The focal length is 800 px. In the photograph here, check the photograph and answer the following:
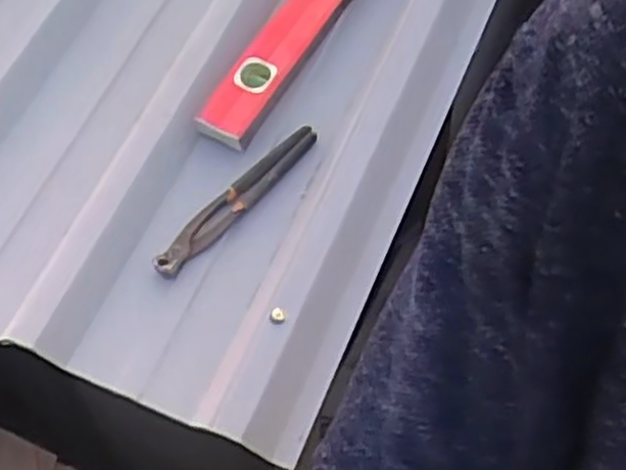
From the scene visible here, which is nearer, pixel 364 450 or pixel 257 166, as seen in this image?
pixel 364 450

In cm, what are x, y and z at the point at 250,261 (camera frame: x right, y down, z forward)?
(-6.2, 2.6, 79.4)

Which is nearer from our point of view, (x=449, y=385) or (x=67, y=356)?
(x=449, y=385)

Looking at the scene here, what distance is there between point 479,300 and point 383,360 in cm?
8.4

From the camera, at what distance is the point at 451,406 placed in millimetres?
324

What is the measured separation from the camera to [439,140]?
33.13 inches

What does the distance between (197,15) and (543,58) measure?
0.912 meters

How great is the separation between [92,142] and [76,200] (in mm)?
91

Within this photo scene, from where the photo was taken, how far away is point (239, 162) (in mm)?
829

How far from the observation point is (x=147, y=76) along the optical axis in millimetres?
1092

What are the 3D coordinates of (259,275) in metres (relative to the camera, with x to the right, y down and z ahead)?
(-0.053, 0.040, 0.792)

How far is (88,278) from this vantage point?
2.557 ft

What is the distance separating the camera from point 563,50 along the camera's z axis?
9.60 inches

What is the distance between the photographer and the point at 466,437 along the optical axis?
327 mm

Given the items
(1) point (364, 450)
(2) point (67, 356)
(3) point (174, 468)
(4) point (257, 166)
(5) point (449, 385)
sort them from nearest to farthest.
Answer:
1. (5) point (449, 385)
2. (1) point (364, 450)
3. (2) point (67, 356)
4. (4) point (257, 166)
5. (3) point (174, 468)

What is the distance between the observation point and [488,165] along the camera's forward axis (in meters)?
0.279

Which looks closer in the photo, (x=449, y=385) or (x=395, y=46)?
(x=449, y=385)

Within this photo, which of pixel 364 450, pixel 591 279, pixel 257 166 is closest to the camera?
pixel 591 279

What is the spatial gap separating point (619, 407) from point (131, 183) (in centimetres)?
64.1

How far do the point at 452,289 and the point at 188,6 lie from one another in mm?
862

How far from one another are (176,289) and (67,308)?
0.104 meters

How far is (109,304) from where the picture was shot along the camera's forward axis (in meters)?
0.771

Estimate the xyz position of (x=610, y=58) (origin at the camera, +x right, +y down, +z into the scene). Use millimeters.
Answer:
(85, -50, 229)
